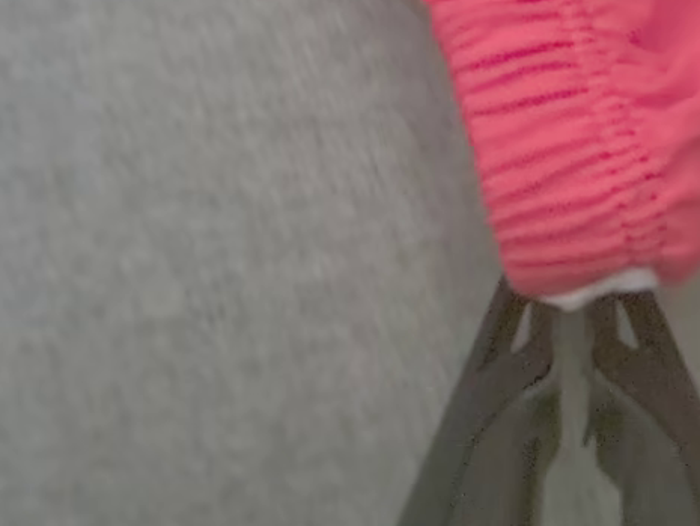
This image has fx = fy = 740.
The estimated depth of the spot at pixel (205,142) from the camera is 110 millimetres.
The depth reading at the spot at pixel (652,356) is 77 millimetres.
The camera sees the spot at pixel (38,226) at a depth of 110 millimetres.
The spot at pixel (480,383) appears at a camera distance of 78 millimetres.
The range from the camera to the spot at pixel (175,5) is 113 millimetres.
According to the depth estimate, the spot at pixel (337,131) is 109 millimetres from the camera.
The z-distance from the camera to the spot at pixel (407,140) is 108 millimetres.
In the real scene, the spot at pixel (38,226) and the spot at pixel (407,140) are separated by 49 millimetres, point to point.
